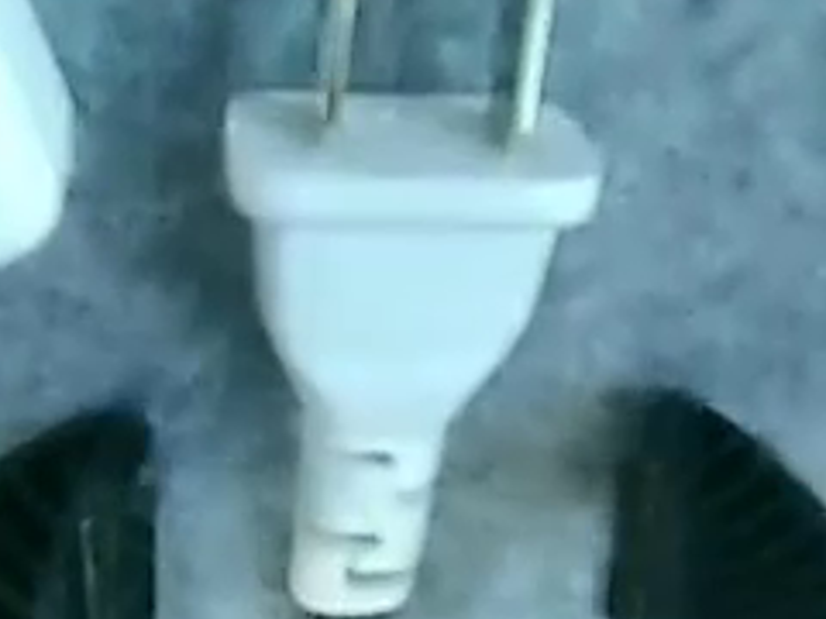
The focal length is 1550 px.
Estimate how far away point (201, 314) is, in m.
0.112
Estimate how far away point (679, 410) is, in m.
0.116
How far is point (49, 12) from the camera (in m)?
0.104
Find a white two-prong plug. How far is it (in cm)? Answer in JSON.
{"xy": [411, 214], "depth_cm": 9.5}
